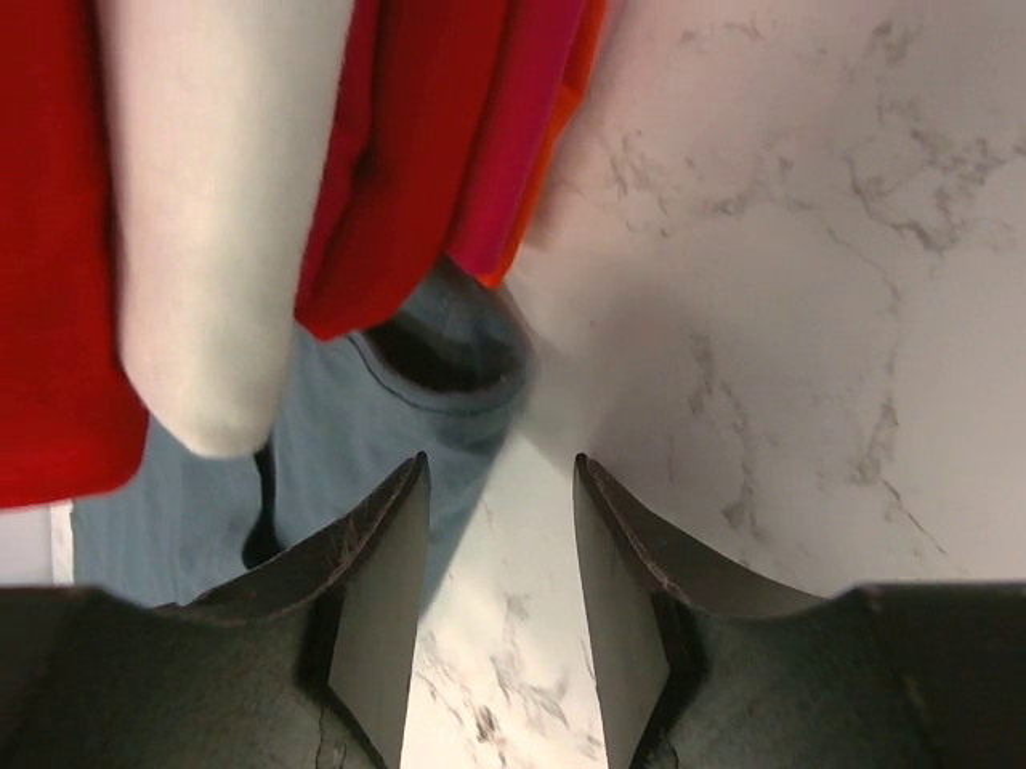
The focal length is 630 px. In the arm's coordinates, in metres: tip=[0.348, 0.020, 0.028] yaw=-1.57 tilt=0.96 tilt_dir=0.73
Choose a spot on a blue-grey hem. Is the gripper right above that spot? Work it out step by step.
Blue-grey hem: at (385, 417)
Spot straight below the gripper: (546, 457)
Error right in the image ~ -0.044 m
Error up in the image ~ 0.007 m
Image right, in the arm's axes = (cos(yaw), sin(yaw)) = (cos(-1.57), sin(-1.57)) = (0.001, -1.000)
Image up, in the arm's axes = (-sin(yaw), cos(yaw)) = (1.000, 0.001)
Move = error right * image right + error up * image up = -0.044 * (0.001, -1.000) + 0.007 * (1.000, 0.001) = (0.007, 0.044) m
Goal = tip + move = (0.348, 0.020) + (0.007, 0.044) = (0.355, 0.064) m
Distance to move = sqrt(0.007**2 + 0.044**2) = 0.045 m
Lined up (within 0.02 m)? 0.045 >= 0.02, so no
